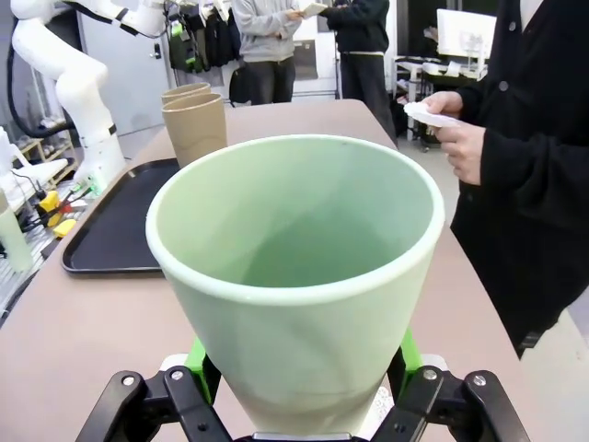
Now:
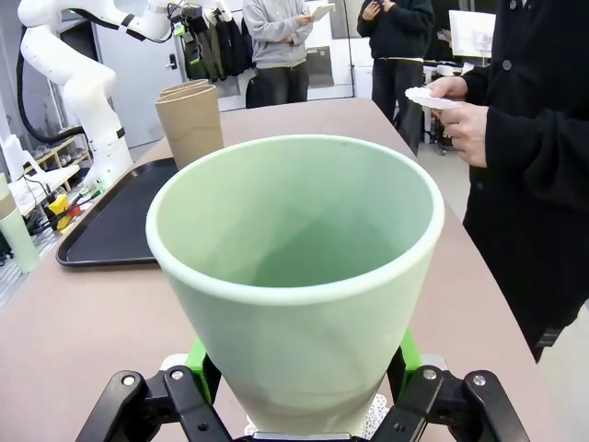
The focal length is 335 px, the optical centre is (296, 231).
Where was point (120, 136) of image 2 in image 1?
[111, 133]
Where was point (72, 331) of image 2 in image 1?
[87, 340]
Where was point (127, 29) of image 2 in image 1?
[121, 24]
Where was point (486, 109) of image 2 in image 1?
[483, 130]
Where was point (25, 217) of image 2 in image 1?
[16, 214]
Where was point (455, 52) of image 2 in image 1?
[440, 51]
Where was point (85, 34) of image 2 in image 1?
[70, 23]
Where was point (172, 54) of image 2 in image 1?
[157, 44]
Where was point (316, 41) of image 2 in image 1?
[301, 35]
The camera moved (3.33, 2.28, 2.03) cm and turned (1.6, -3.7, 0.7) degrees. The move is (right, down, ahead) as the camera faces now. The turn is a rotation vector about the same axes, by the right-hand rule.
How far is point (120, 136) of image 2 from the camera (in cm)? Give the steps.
Match in image 1: (111, 133)
Lens distortion: too large to triangulate
Estimated depth ~ 84.4 cm
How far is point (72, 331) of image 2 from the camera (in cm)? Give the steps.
Match in image 1: (87, 340)
Lens distortion: too large to triangulate
Estimated depth ~ 28.6 cm
